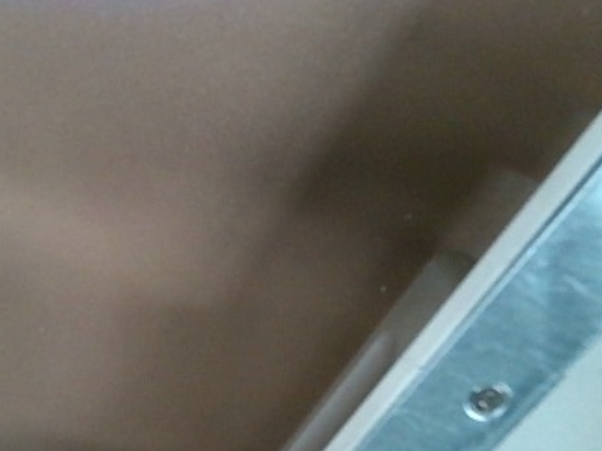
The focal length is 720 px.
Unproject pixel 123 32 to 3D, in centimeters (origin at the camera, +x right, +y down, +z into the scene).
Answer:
(-3.1, -3.3, 12.4)

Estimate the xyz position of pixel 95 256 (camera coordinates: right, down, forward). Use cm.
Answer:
(-4.1, 0.6, 14.1)

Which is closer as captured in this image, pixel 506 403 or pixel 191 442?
pixel 506 403

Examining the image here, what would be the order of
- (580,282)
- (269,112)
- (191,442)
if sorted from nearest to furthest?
(580,282) < (269,112) < (191,442)

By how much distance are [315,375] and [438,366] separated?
52 millimetres

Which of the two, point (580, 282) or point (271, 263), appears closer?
point (580, 282)

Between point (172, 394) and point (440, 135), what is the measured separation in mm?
79

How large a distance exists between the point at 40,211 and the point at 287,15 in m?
0.06

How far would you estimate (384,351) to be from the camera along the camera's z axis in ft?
0.46

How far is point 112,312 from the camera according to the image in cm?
14.6

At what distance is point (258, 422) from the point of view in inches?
6.46

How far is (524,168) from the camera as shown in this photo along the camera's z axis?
0.481ft

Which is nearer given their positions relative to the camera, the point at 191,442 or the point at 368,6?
the point at 368,6

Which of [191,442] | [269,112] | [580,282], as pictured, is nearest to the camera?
[580,282]

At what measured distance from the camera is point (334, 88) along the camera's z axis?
134mm

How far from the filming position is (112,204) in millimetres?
137

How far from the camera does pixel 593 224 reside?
0.11 meters

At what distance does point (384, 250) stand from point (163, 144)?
5.0 centimetres

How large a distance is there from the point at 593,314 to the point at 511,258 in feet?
0.05

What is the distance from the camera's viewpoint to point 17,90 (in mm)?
125

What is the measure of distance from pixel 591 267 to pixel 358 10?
5.7 centimetres

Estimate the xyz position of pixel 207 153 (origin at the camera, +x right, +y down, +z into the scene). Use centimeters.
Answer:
(-1.8, -1.3, 13.6)

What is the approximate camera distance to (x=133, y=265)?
0.14m
